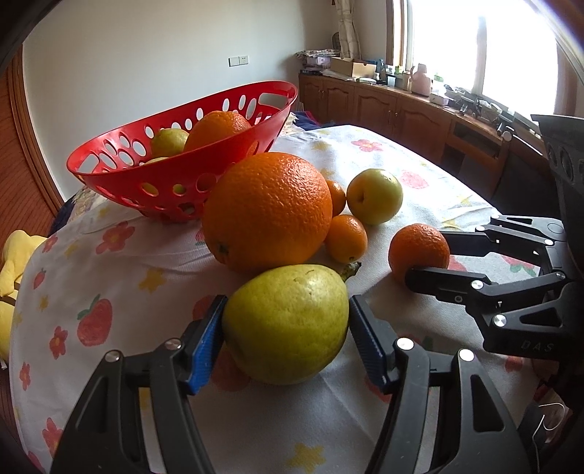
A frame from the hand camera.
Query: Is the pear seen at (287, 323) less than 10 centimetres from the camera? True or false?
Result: True
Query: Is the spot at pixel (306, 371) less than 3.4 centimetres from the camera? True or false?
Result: False
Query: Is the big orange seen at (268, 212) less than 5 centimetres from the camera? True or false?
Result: False
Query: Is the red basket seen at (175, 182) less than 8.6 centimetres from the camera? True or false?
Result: False
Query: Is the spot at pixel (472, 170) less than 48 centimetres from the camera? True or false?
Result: False
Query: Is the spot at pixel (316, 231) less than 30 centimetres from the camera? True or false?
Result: True
